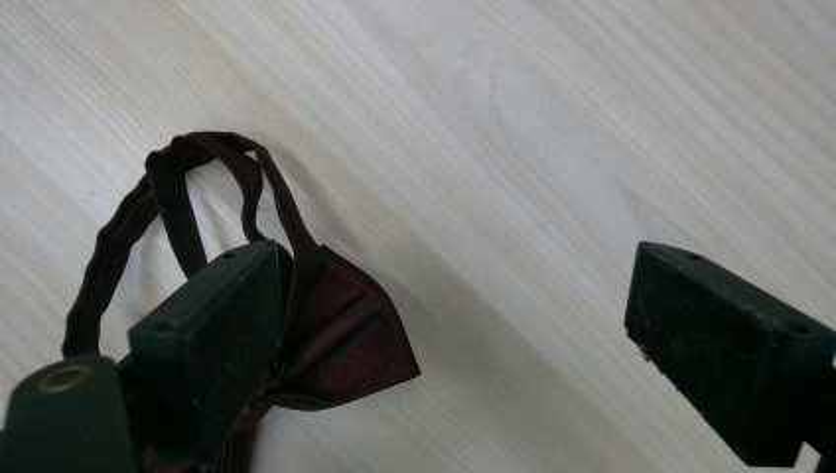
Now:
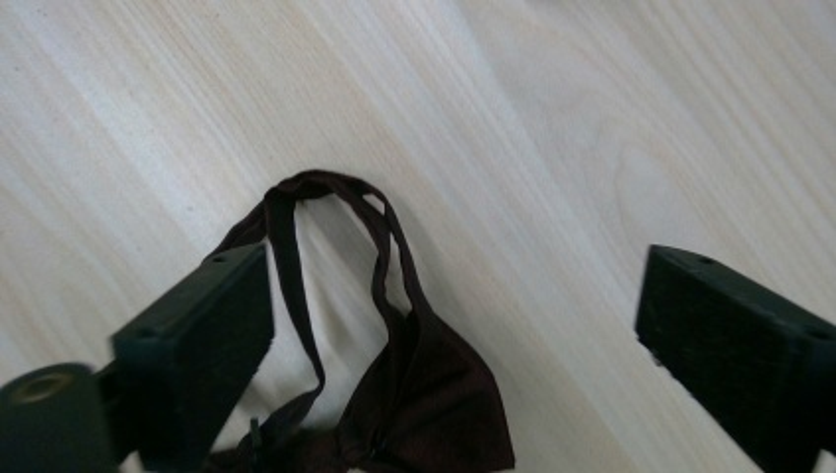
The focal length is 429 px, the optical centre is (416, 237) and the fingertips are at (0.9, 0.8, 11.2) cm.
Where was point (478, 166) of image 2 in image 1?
[354, 108]
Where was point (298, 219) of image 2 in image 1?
[192, 185]
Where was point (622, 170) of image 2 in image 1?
[495, 87]
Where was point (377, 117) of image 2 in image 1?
[252, 79]
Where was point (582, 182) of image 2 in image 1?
[458, 105]
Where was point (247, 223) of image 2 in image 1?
[138, 192]
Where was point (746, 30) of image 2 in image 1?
out of view
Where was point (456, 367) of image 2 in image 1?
[353, 295]
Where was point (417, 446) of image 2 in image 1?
[323, 373]
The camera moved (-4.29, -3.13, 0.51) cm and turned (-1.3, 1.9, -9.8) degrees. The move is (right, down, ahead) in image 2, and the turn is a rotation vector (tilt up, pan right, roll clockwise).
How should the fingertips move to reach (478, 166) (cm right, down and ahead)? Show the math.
In image 1: (354, 108)
Lens distortion: small
With the camera's turn undone = (354, 108) rotated by (1.3, -1.9, 9.8) degrees = (363, 87)
Shift in x = 363 - 478 = -115 px
Pixels from centre = 363 - 416 = -53 px
Depth = (focal length × move right - pixels from centre × move ahead) / shift = (429 × (-4.29) - (-53) × 0.51) / (-115) = (-1840.41 - (-27.03)) / (-115) = -1813.38 / (-115) = 15.8 cm
Right of the camera = (x - centre x) × depth / focal length = (478 - 416) × 15.8 / 429 = 2.3 cm
Down from the camera = (y - centre y) × depth / focal length = (166 - 237) × 15.8 / 429 = -2.6 cm
Offset = (right, down, depth) - fingertips = (2.3, -2.6, 15.8) - (0.9, 0.8, 11.2) = (1.4, -3.4, 4.6) cm
Between the fingers? no
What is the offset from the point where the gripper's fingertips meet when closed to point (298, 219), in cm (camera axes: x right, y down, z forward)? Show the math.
In image 1: (192, 185)
Lens distortion: small
With the camera's turn undone = (192, 185) rotated by (1.3, -1.9, 9.8) degrees = (186, 135)
Shift in x = 186 - 298 = -112 px
Pixels from centre = 186 - 416 = -230 px
Depth = (focal length × move right - pixels from centre × move ahead) / shift = (429 × (-4.29) - (-230) × 0.51) / (-112) = (-1840.41 - (-117.3)) / (-112) = -1723.11 / (-112) = 15.4 cm
Right of the camera = (x - centre x) × depth / focal length = (298 - 416) × 15.4 / 429 = -4.2 cm
Down from the camera = (y - centre y) × depth / focal length = (219 - 237) × 15.4 / 429 = -0.6 cm
Offset = (right, down, depth) - fingertips = (-4.2, -0.6, 15.4) - (0.9, 0.8, 11.2) = (-5.1, -1.4, 4.2) cm
Between the fingers? no
